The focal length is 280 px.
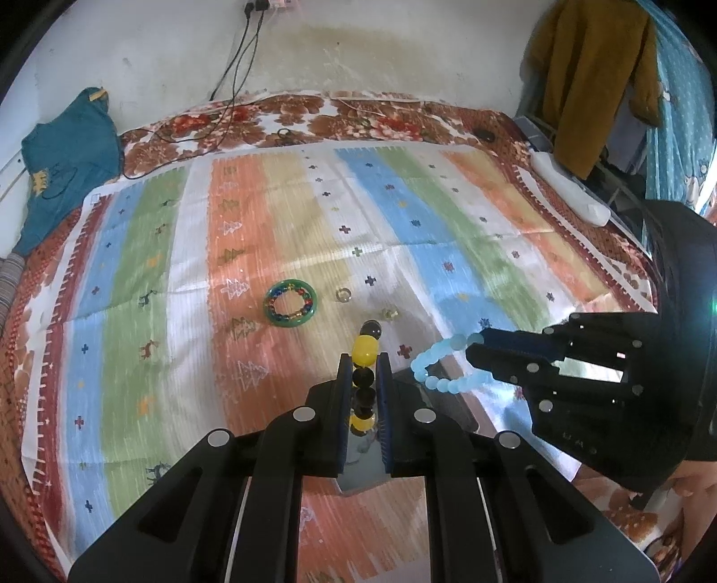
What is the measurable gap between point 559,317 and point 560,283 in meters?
0.11

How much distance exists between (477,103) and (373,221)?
3.296 feet

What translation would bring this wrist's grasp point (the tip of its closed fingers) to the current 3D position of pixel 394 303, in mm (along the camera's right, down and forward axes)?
(43, -24, 249)

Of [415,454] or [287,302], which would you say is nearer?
[415,454]

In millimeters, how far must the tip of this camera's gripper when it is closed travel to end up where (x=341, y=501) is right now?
192

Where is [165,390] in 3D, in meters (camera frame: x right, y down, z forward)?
(-0.230, 0.110, 0.246)

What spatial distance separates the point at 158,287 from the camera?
0.33 m

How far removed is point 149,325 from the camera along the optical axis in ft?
0.95

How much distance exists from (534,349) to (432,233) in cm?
38.2

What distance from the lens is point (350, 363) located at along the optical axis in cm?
11.4

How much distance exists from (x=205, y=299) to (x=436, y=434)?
1.180ft

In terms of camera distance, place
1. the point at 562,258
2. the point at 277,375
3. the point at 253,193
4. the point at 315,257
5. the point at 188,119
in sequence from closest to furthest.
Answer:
the point at 277,375 < the point at 315,257 < the point at 253,193 < the point at 562,258 < the point at 188,119

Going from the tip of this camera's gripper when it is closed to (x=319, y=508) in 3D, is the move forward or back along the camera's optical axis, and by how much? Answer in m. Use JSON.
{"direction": "forward", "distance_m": 0.078}

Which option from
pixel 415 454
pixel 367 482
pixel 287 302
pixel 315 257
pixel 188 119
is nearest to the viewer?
pixel 415 454

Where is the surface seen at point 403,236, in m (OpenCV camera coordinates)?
(0.069, -0.104, 0.469)

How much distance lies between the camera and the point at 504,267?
1.550 feet

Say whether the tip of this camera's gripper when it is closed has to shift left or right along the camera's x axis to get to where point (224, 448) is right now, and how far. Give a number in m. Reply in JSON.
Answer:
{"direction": "left", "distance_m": 0.035}

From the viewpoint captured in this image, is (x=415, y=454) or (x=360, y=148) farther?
(x=360, y=148)

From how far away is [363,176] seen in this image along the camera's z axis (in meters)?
0.58

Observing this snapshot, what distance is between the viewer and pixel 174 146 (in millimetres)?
570

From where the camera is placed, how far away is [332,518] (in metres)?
0.20

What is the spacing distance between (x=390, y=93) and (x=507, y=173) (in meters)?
0.53

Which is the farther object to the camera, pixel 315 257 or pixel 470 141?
pixel 470 141

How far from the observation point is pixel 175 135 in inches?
23.34

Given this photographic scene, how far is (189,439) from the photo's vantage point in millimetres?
220

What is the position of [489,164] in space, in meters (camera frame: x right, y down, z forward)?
(0.416, -0.433, 0.766)

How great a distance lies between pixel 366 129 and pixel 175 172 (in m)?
0.57
